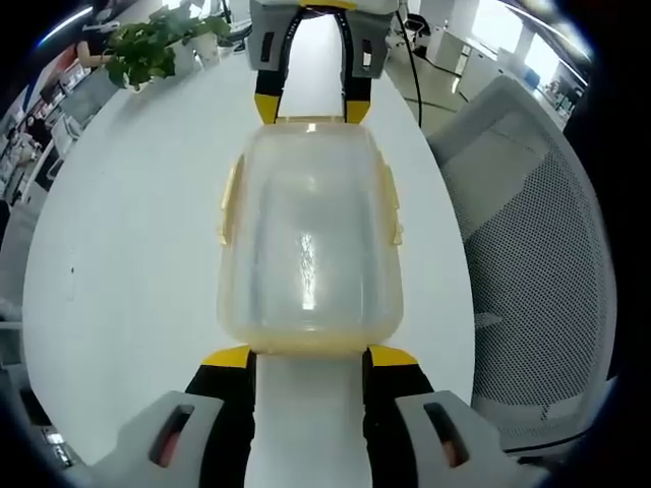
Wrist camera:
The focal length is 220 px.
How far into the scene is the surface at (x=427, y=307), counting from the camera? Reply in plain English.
Along the camera's viewing axis, the surface at (x=427, y=307) is 0.180 m out.
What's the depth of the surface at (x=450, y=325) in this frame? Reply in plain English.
The camera sees the surface at (x=450, y=325) at a depth of 0.172 m.
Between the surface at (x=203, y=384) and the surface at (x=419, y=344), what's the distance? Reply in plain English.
The actual distance between the surface at (x=203, y=384) and the surface at (x=419, y=344) is close to 0.176 m.
